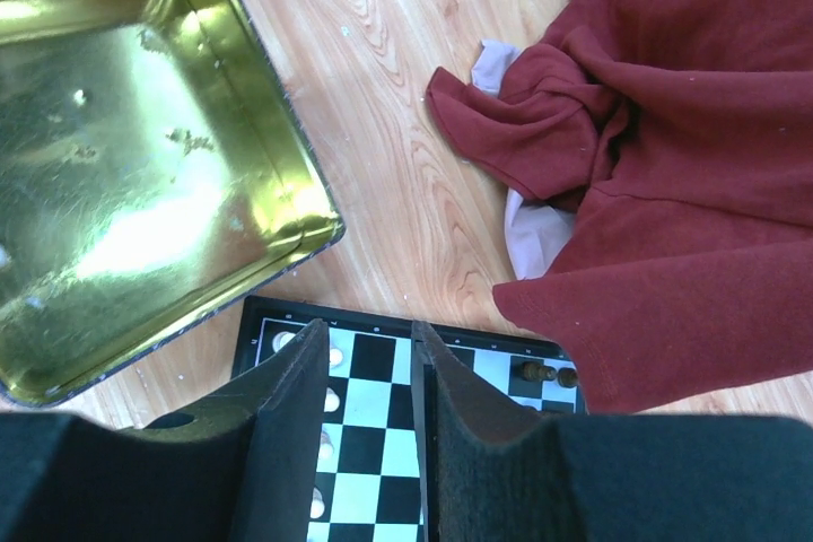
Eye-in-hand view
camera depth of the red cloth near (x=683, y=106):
260 millimeters
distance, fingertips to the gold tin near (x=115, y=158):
182 millimeters
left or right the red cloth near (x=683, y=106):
right
